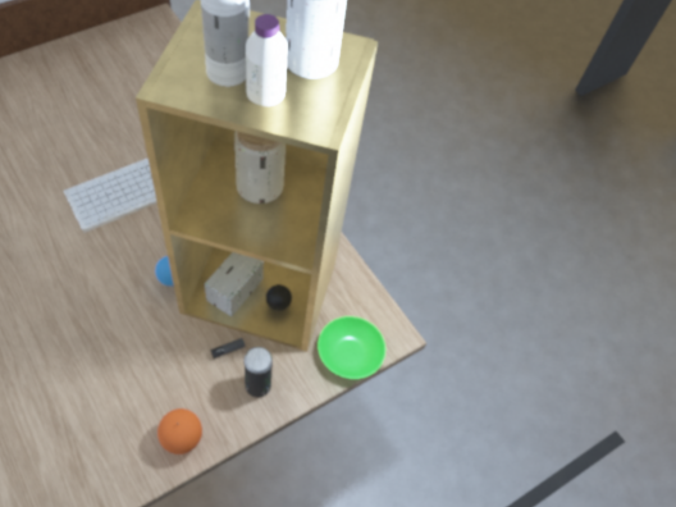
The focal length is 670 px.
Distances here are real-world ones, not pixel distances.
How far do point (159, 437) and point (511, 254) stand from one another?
1.819 meters

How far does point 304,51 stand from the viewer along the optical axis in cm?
89.1

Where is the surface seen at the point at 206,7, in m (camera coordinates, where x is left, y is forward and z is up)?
(0.161, 0.812, 0.303)

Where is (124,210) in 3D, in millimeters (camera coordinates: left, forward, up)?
(494, 1521, 99)

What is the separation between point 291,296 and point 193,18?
0.619 m

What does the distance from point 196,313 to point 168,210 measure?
0.354 m

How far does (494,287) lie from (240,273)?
57.44 inches

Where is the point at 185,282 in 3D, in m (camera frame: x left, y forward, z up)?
(0.309, 1.335, -0.058)

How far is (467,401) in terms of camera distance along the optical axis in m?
2.339

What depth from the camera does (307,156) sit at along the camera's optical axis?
1236 millimetres

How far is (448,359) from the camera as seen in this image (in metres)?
2.417

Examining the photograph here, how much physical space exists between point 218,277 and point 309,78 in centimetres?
56.4

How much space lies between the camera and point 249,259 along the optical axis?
1.401 m

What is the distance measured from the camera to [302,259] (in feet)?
3.732

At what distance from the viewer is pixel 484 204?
281.4 cm

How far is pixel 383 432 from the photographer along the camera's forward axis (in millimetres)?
2247

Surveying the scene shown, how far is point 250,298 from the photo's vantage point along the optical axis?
143.3 centimetres
